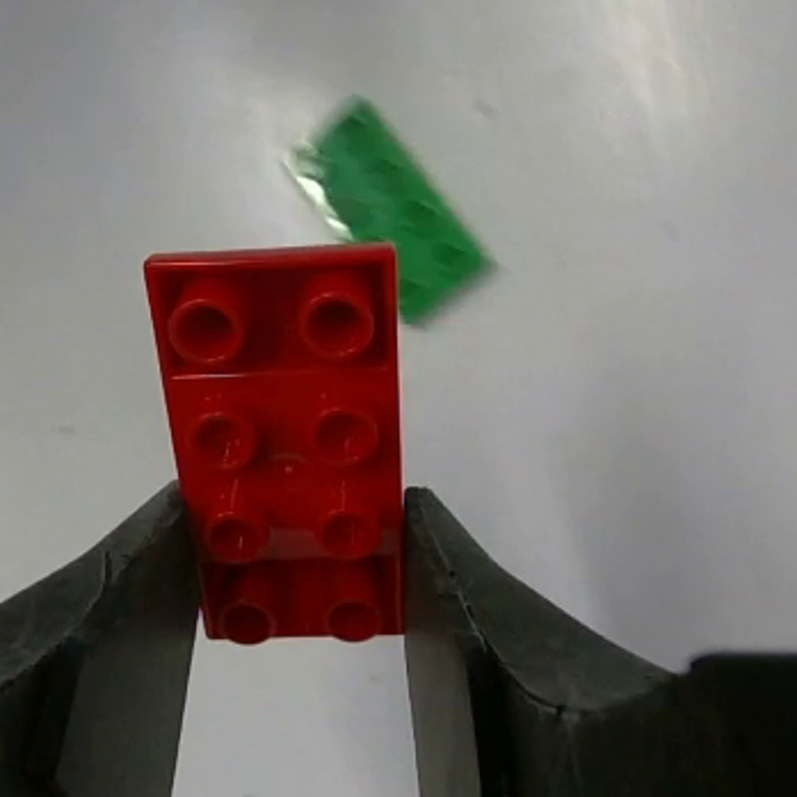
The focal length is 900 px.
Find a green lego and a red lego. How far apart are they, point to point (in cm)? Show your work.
Green lego: at (357, 174), depth ≈ 28.8 cm
Red lego: at (277, 339), depth ≈ 11.8 cm
Gap in the image plane ≈ 6.5 cm
Depth gap = 28.8 − 11.8 = 17.0 cm
Straight-line distance = √(gap in the image plane² + depth gap²) = √(6.5² + 17.0²) = 18.2 cm
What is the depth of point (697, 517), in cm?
26.9
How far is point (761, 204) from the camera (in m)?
0.254
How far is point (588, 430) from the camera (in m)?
0.276
